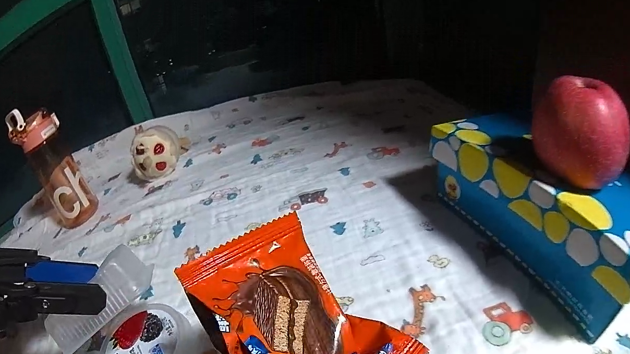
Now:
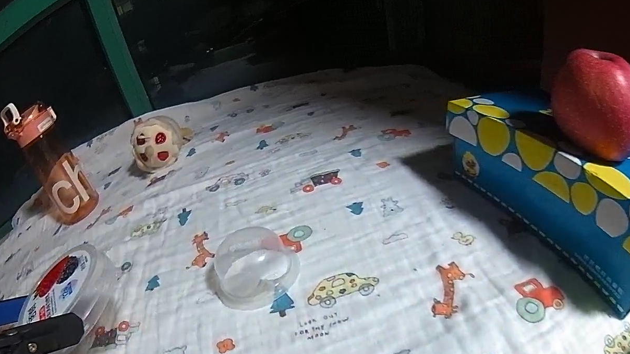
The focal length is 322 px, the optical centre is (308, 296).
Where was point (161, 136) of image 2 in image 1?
[160, 146]
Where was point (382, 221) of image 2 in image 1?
[362, 242]
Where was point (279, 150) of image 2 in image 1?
[271, 166]
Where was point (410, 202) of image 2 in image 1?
[391, 223]
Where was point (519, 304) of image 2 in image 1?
[486, 327]
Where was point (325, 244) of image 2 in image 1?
hidden
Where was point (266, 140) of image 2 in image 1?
[260, 154]
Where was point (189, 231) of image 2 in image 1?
[182, 244]
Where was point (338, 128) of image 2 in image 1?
[330, 145]
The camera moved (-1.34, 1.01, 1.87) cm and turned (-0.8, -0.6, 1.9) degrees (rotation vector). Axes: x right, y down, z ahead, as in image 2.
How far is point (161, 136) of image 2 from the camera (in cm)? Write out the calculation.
In image 1: (160, 146)
Lens distortion: too large to triangulate
Depth: about 40.0 cm
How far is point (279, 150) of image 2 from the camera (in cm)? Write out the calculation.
In image 1: (271, 166)
Lens distortion: too large to triangulate
Depth: about 39.0 cm
